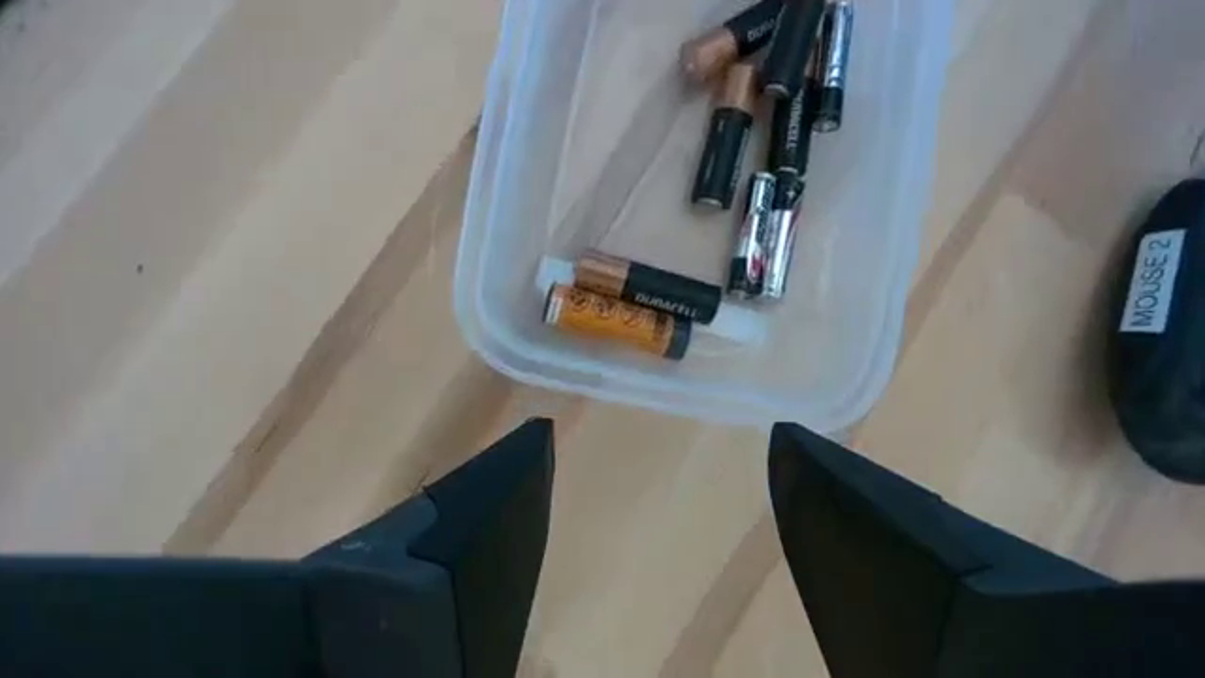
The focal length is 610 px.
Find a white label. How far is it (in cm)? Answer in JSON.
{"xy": [1156, 266], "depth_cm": 21.6}
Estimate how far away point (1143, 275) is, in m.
0.218
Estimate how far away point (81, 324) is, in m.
0.190
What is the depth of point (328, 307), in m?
0.199
